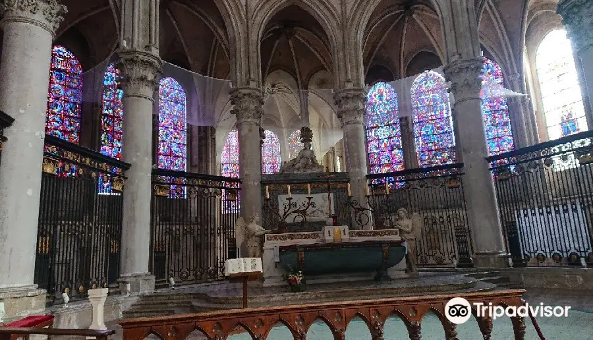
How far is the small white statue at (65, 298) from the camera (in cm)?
697.9
